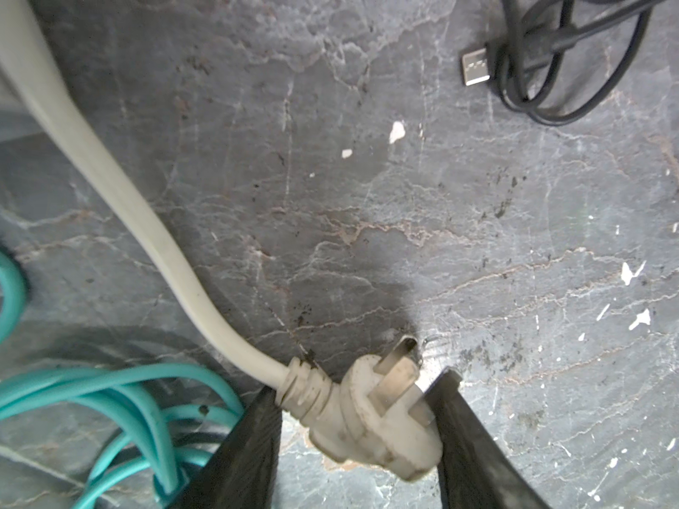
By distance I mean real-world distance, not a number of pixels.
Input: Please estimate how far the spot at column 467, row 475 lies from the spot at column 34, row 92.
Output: 5.2 inches.
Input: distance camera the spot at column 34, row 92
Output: 2.7 inches.
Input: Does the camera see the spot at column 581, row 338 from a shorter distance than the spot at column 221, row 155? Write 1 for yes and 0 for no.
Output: 0
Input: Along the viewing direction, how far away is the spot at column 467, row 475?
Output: 2.8 inches.
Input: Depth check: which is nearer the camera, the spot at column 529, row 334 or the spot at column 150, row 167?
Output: The spot at column 150, row 167.
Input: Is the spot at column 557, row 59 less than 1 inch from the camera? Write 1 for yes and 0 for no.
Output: 0
